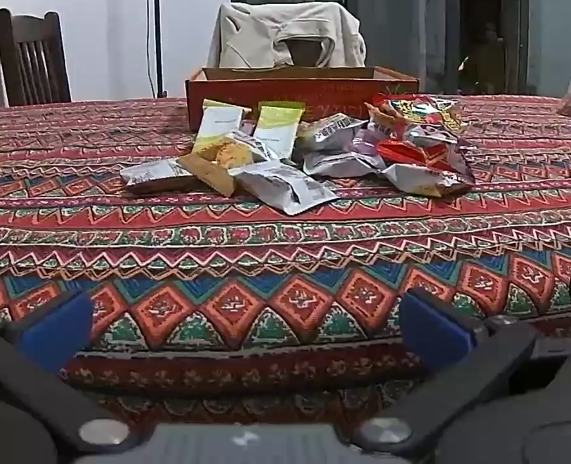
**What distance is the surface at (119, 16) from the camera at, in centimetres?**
197 cm.

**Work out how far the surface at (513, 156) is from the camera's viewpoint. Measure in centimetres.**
53 cm.

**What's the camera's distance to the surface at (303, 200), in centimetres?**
38 cm.

